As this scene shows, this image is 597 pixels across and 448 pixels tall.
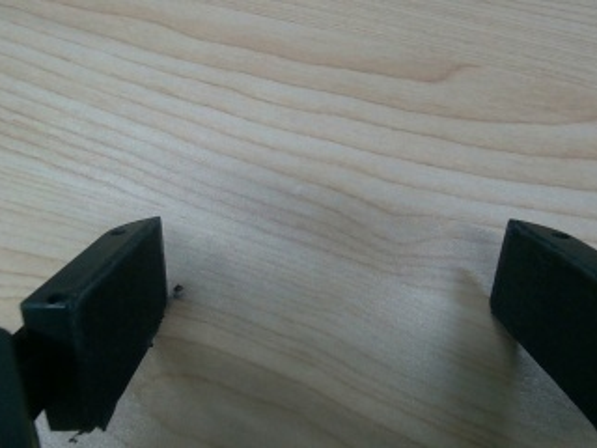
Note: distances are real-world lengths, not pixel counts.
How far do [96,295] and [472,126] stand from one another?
4.63 inches

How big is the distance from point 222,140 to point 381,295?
6.6cm

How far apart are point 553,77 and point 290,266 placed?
113mm

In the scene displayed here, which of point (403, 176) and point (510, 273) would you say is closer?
point (510, 273)

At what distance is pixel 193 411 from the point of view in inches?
3.65

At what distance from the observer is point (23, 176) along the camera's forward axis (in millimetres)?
119

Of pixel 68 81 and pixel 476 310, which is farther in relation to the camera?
pixel 68 81

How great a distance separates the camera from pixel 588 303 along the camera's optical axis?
0.221 ft

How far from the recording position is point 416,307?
10.4cm

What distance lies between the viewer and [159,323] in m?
0.10

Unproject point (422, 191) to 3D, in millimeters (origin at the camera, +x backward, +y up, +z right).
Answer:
(-119, 9, 36)

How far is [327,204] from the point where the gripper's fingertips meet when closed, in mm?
13

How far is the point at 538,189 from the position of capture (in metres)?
0.12

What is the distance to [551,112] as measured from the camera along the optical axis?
0.13 metres

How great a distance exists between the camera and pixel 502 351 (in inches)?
3.91

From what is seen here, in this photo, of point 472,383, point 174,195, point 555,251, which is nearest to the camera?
point 555,251

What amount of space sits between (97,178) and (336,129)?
74 millimetres

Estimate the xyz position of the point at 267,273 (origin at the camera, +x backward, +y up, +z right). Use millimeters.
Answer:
(-107, -13, -8)

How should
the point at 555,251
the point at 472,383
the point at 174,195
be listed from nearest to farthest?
1. the point at 555,251
2. the point at 472,383
3. the point at 174,195

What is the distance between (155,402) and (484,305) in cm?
8.4

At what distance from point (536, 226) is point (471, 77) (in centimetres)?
7.5

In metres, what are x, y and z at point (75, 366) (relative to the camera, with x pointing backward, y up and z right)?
(-0.061, -0.022, -0.034)

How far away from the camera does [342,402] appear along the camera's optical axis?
94mm

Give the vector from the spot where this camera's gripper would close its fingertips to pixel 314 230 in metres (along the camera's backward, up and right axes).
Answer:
(0.000, 0.005, -0.002)

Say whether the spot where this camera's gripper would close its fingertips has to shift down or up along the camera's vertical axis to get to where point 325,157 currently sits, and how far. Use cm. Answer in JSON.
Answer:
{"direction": "up", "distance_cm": 2.7}

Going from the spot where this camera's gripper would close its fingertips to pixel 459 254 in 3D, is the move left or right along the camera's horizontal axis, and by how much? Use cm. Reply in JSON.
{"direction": "right", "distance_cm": 3.7}

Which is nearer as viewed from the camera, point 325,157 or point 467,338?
point 467,338
